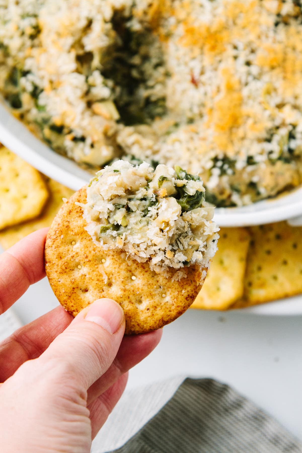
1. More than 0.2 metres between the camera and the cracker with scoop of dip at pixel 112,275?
yes
